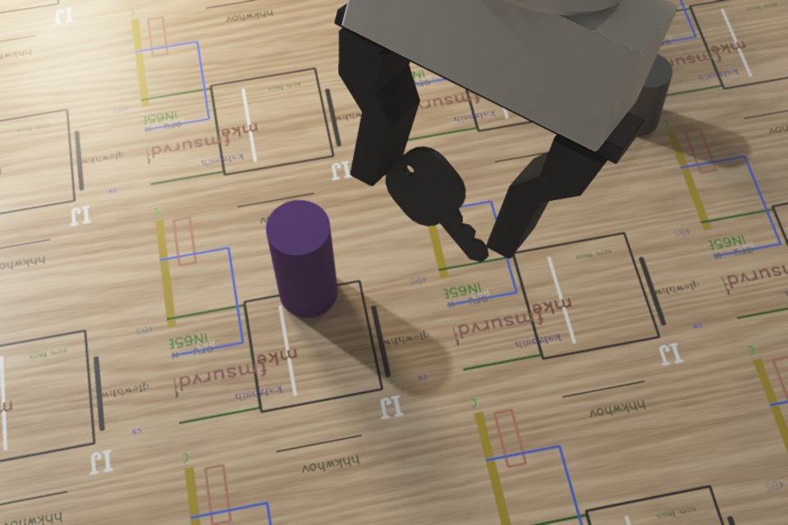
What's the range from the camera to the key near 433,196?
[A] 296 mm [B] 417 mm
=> B
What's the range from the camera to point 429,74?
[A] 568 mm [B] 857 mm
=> B
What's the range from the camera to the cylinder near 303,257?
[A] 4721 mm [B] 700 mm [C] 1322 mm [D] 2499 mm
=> B
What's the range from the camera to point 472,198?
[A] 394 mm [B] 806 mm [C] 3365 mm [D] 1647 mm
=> B
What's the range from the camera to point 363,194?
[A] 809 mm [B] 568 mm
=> A
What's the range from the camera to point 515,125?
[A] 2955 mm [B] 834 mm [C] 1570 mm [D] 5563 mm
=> B
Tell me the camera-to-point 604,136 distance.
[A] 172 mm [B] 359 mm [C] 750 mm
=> B
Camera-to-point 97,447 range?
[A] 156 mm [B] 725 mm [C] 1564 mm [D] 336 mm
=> B
